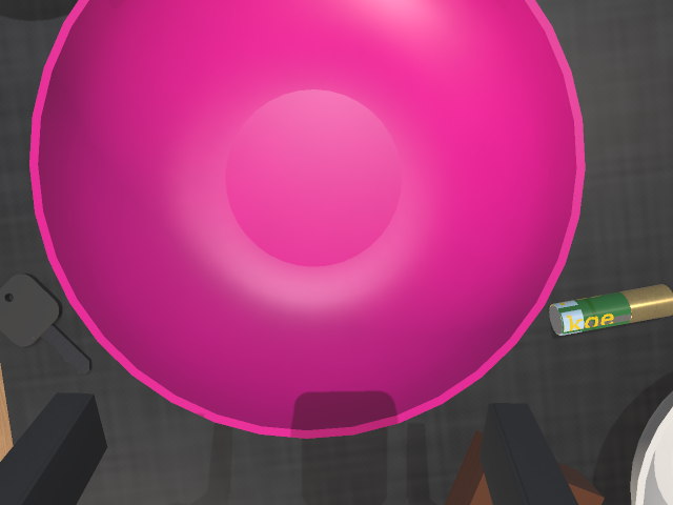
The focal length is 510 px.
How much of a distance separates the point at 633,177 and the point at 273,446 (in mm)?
206

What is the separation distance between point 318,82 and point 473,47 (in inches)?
2.63

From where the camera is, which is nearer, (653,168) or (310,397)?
(310,397)

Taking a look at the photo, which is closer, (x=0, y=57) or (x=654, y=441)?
(x=654, y=441)

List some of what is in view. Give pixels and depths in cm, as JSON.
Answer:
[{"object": "bowl", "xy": [307, 198], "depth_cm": 22.9}, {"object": "key", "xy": [37, 319], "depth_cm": 23.3}, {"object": "battery", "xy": [611, 309], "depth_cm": 22.2}]

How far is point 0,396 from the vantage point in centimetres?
108.9

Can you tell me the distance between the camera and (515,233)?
0.205 m

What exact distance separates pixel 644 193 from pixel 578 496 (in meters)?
0.136

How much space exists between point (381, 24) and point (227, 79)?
7.0cm

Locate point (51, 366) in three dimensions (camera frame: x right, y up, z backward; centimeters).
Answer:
(-13.2, -5.3, -23.7)

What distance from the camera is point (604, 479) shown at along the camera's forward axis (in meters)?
0.241

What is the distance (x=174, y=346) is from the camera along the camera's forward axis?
8.01 inches

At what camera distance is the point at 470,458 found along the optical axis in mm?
233

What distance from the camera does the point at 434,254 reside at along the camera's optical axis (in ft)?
0.736

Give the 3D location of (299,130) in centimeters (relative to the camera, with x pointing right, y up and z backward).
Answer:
(-1.7, 5.4, -22.8)

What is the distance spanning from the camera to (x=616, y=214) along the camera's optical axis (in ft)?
0.767

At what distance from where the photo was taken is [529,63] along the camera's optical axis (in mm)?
191

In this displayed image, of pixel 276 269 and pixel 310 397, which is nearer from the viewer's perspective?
pixel 310 397
